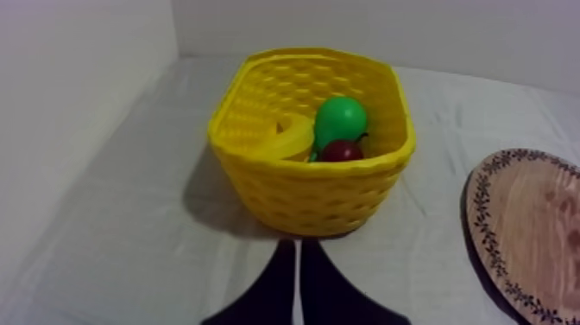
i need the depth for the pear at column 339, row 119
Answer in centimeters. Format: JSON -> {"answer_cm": 39.9}
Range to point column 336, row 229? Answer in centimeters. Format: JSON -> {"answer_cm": 32.1}
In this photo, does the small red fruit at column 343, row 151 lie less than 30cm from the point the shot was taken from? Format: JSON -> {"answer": false}
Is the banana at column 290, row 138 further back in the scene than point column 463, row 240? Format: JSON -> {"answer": true}
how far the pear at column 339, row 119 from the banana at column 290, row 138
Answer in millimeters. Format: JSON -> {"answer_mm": 64}
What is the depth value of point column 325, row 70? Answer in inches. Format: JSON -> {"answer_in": 17.3}
